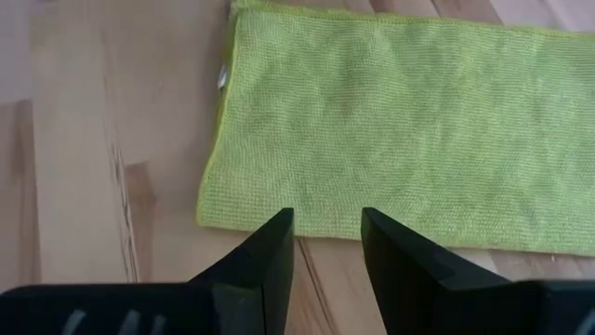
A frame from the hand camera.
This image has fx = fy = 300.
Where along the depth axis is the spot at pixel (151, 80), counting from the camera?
18 cm.

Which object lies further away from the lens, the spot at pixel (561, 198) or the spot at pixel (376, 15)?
The spot at pixel (376, 15).

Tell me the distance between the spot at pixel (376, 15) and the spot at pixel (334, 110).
8 cm.

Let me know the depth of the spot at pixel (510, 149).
18 cm.

